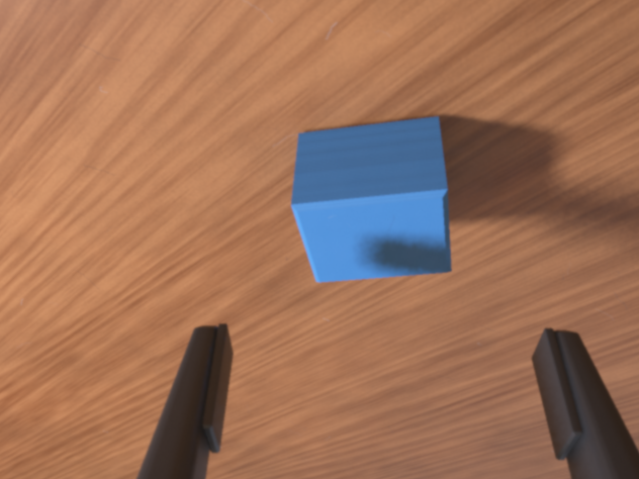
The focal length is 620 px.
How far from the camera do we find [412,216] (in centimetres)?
14.0

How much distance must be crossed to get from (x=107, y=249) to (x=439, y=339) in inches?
4.85

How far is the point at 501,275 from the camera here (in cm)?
20.0

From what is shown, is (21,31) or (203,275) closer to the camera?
(21,31)

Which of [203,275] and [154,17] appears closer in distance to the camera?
[154,17]

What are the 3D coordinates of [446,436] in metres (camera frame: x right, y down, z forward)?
(0.061, 0.095, 0.300)

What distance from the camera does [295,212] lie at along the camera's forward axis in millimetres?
142

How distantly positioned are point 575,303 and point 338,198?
114 mm

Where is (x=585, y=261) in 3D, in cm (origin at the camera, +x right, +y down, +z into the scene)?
(8.3, 0.7, 19.3)

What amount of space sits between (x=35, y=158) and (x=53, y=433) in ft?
0.671

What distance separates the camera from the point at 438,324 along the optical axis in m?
0.225

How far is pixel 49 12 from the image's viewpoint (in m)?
0.135

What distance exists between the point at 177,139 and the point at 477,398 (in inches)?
6.99

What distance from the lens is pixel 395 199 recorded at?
0.137 m

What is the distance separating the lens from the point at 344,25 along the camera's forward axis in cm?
13.4

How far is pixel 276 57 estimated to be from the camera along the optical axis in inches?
5.56

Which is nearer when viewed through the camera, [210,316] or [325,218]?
[325,218]

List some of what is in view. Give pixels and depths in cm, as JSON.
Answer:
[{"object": "block", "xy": [373, 200], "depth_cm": 13.7}]
